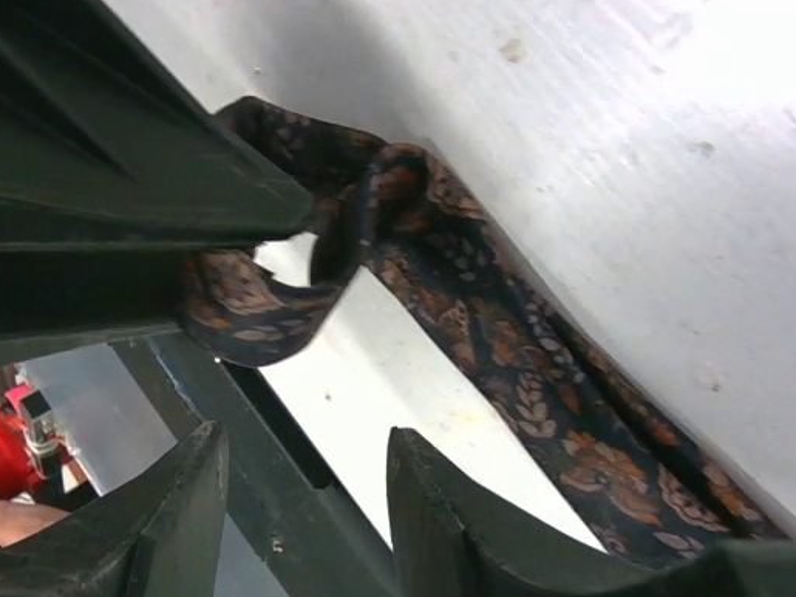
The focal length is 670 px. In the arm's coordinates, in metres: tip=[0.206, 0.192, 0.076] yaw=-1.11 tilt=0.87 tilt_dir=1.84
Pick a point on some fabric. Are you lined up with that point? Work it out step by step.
Fabric: at (402, 221)
Spot straight below the gripper: (465, 337)
Error right in the image ≈ -0.025 m
Error up in the image ≈ 0.025 m
Image right, in the arm's axes = (cos(yaw), sin(yaw)) = (cos(-1.11), sin(-1.11)) = (0.445, -0.896)
Image up, in the arm's axes = (-sin(yaw), cos(yaw)) = (0.896, 0.445)
Move = error right × image right + error up × image up = -0.025 × (0.445, -0.896) + 0.025 × (0.896, 0.445) = (0.011, 0.034) m
Goal = tip + move = (0.206, 0.192) + (0.011, 0.034) = (0.217, 0.226) m
Distance to move = √(0.011² + 0.034²) = 0.036 m
Lined up (within 0.02 m)? 0.036 ≥ 0.02, so no
